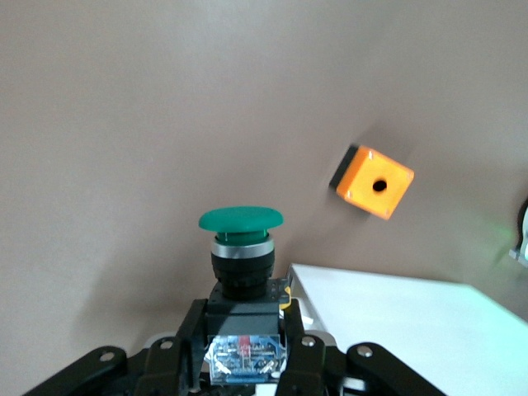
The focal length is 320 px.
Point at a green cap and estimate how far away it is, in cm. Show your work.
Pixel: (239, 226)
Opposite edges: (200, 226), (276, 226)
Size in the image = 276 − 200 = 76 px
Actual size ≈ 3.5 cm
Depth = focal length × actual size / size in the image = 320 × 3.5 / 76 = 14.7 cm
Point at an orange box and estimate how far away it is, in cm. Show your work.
Pixel: (369, 179)
Opposite edges: (341, 164), (401, 197)
Size in the image = √((401 − 341)² + (197 − 164)²) = 68 px
Actual size ≈ 9.7 cm
Depth = focal length × actual size / size in the image = 320 × 9.7 / 68 = 45.6 cm
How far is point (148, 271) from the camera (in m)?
0.481
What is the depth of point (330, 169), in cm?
47.7
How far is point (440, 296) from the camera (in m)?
0.515
